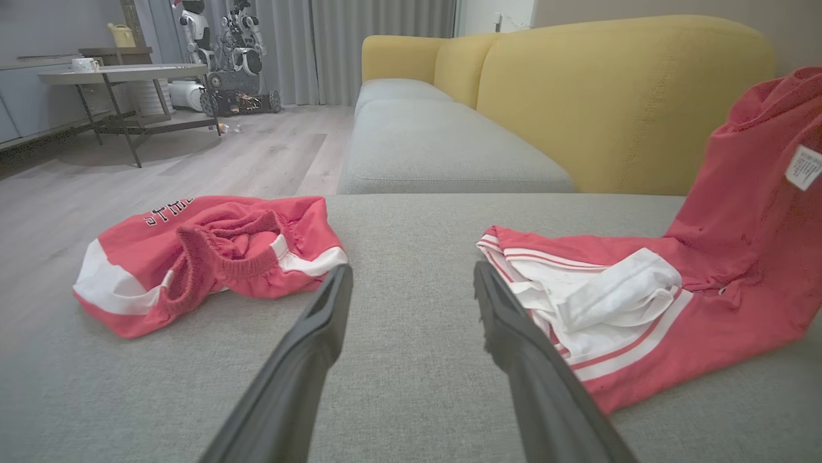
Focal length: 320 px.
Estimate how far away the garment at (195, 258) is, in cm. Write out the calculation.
Actual span ≈ 22.3 cm
Opposite edges: (74, 291), (327, 223)
Apparent span = √((327 - 74)² + (291 - 223)²) = 262 px
Distance from the camera = focal length · actual span / apparent span = 320 · 22.3 / 262 = 27.2 cm
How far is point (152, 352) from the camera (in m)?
0.232
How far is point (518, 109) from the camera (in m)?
1.125
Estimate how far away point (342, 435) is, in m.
0.193
